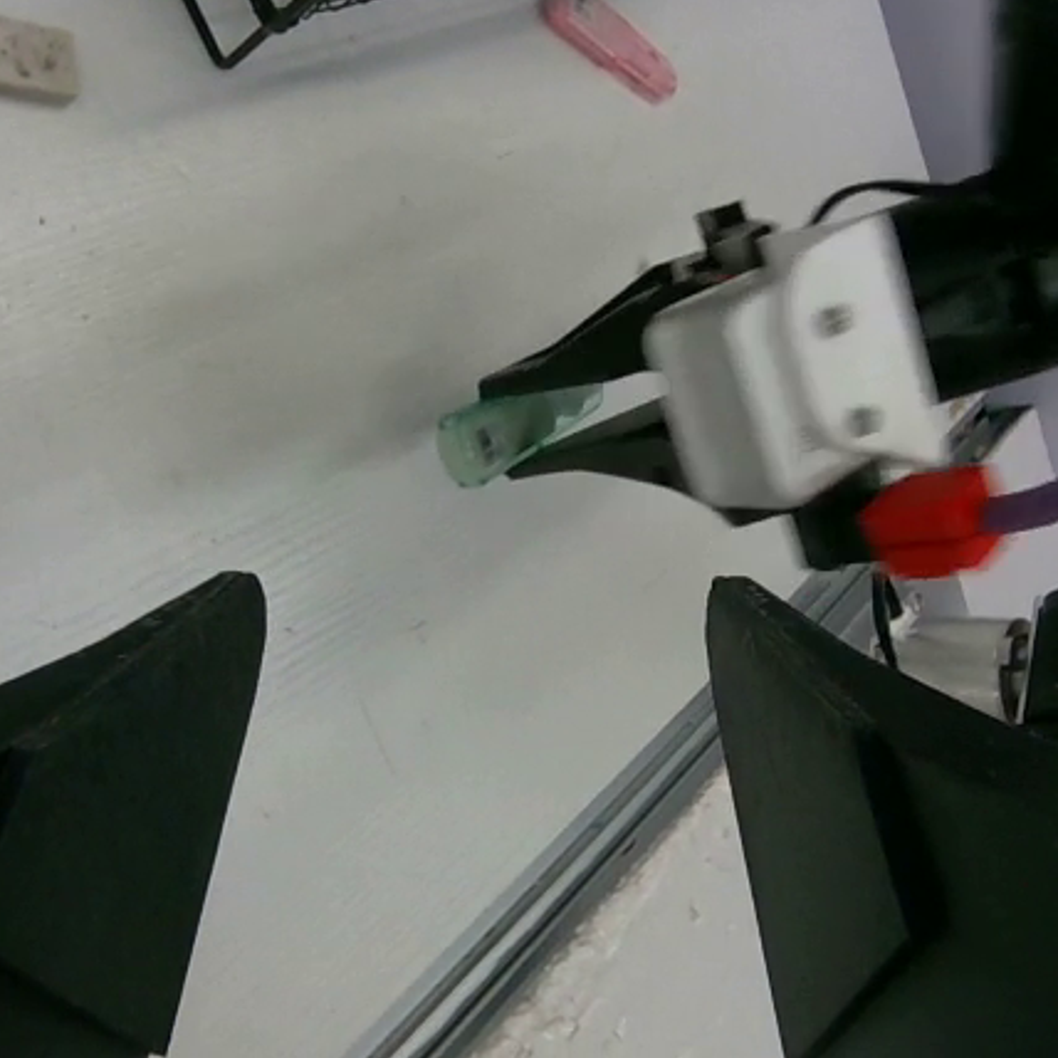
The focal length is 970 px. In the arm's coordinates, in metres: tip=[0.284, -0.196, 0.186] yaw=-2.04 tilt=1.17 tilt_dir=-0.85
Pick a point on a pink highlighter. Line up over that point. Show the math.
Pink highlighter: pixel (589, 25)
Going straight down, the gripper lands at: (86, 607)
Gap right in the picture ≈ 0.201 m
Gap up in the picture ≈ 0.267 m
Picture right, in the arm's axes = (cos(yaw), sin(yaw)) = (cos(-2.04), sin(-2.04)) = (-0.452, -0.892)
Picture up, in the arm's axes = (-sin(yaw), cos(yaw)) = (0.892, -0.452)
Move = gap right · picture right + gap up · picture up = 0.201 · (-0.452, -0.892) + 0.267 · (0.892, -0.452) = (0.147, -0.300) m
Goal = tip + move = (0.284, -0.196) + (0.147, -0.300) = (0.431, -0.496) m
Distance to move = √(0.147² + (-0.300)²) = 0.334 m
Lined up already (within 0.02 m)? 0.334 ≥ 0.02, so no
